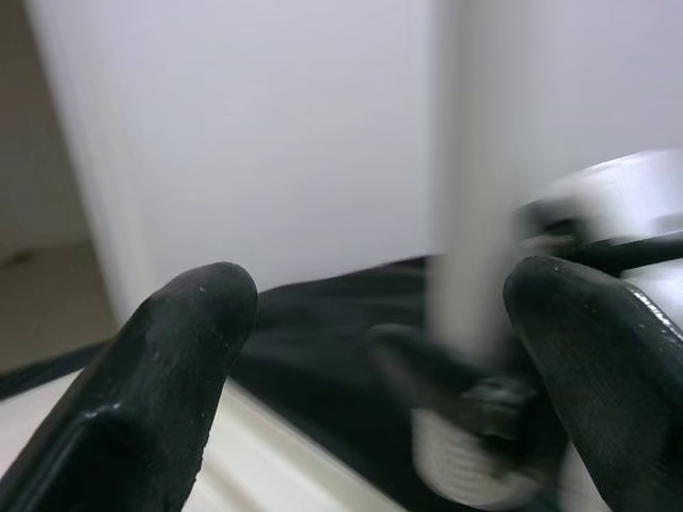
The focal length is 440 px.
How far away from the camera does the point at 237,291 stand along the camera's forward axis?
8.8 centimetres

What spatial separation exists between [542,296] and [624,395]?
0.086 feet

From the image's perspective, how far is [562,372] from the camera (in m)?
0.078

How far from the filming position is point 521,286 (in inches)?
3.75

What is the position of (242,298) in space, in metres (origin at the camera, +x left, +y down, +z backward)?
(0.021, 0.009, -0.089)

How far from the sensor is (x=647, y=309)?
68 millimetres

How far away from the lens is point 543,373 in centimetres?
8.7

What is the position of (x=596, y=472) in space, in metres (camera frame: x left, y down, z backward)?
(-0.041, 0.035, -0.070)

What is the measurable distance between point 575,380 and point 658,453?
1.7 cm

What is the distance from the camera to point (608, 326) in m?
0.068

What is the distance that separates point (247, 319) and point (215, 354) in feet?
0.053

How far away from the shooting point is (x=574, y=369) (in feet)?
0.244

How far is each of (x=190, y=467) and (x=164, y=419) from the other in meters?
0.013

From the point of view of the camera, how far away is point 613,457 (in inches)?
2.59

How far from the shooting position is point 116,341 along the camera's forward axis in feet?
0.218

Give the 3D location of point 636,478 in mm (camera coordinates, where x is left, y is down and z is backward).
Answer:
(-42, 32, -62)

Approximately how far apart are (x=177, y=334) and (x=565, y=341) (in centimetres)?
6.6
